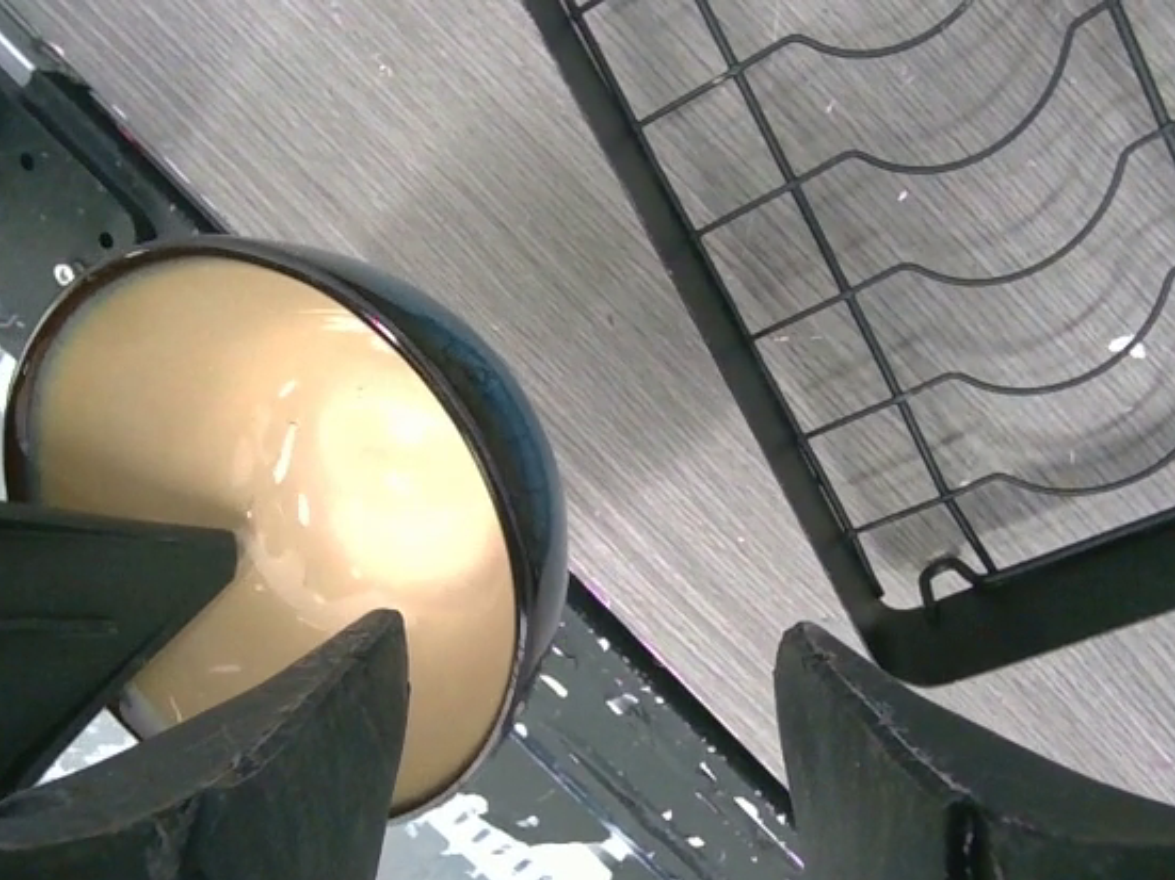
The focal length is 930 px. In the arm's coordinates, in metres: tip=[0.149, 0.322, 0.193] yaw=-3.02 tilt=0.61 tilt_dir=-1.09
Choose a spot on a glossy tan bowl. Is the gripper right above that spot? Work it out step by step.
Glossy tan bowl: pixel (256, 395)
Spot straight below the gripper: (722, 420)
Gap right in the image ≈ -0.092 m
Gap up in the image ≈ 0.026 m
Image right, in the arm's axes = (cos(yaw), sin(yaw)) = (cos(-3.02), sin(-3.02)) = (-0.993, -0.121)
Image up, in the arm's axes = (-sin(yaw), cos(yaw)) = (0.121, -0.993)
Move = gap right · image right + gap up · image up = -0.092 · (-0.993, -0.121) + 0.026 · (0.121, -0.993) = (0.095, -0.015) m
Target = tip + move = (0.149, 0.322) + (0.095, -0.015) = (0.244, 0.307) m
Length of the move = √(0.095² + (-0.015)²) = 0.096 m
Lined up (within 0.02 m)? 0.096 ≥ 0.02, so no
